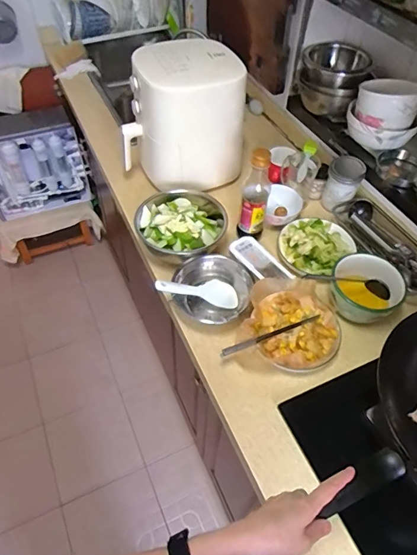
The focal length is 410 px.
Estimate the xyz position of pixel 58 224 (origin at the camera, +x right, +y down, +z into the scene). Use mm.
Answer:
(-650, -230, 1765)

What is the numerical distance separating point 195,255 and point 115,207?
105.1 cm

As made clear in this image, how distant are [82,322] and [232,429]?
1.126 meters

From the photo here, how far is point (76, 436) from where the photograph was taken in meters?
1.430

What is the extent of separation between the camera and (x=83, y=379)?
5.090 ft

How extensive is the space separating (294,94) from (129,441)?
124.8cm

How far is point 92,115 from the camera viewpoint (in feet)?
5.060

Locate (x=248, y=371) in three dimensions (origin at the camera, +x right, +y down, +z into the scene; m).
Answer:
(0.077, 0.180, 0.781)

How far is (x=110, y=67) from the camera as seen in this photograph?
162.1cm

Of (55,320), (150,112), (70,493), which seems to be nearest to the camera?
(150,112)

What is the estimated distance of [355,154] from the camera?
106.9 centimetres

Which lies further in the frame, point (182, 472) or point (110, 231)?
point (110, 231)

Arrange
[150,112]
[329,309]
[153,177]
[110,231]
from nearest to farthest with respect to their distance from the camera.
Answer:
[329,309]
[150,112]
[153,177]
[110,231]

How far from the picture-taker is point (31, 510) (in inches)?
50.41

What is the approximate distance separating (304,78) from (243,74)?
0.303m

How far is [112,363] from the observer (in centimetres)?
157.8

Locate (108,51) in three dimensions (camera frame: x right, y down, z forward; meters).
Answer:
(-0.392, -0.883, 1.587)

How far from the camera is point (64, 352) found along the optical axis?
1613mm

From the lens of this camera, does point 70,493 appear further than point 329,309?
Yes

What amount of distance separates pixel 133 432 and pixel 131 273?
66.1 centimetres

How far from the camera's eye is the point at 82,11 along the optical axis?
142.6 cm

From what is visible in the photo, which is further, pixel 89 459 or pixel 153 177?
pixel 89 459

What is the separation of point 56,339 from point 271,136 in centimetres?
114.0
